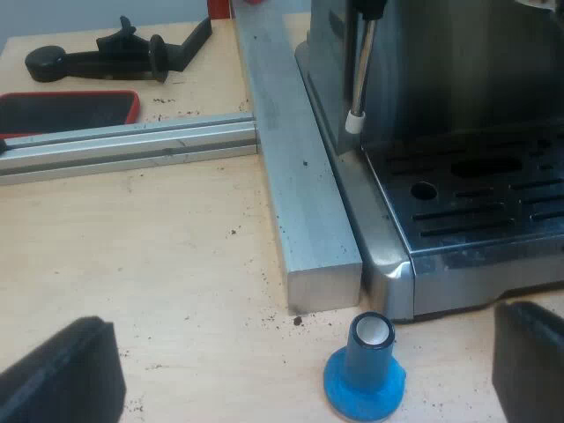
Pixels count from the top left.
Tell me how far into the scene the surface at <336, 343> sits, measured from the camera.
36.2 cm
Tell me how far into the scene the surface at <314, 337> sits, measured from the camera.
36.5 cm
Tell me how far into the scene the surface at <218, 383> sits, measured from the camera.
34.4 cm
Tell me how far into the scene the surface at <103, 143> sits, measured from the camera.
47.2 cm
Tell me how far into the scene the surface at <74, 247> sits, measured from the camera.
42.5 cm
